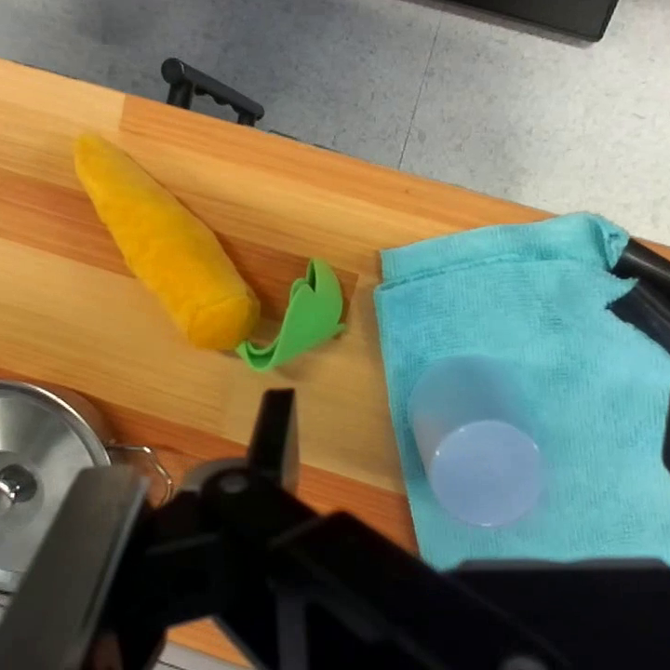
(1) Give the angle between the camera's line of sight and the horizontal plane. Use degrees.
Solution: 76
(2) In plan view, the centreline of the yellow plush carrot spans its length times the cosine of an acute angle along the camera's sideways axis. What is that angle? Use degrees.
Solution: 47
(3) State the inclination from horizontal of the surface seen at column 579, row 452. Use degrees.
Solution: 2
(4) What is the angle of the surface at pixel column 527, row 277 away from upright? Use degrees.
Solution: 67
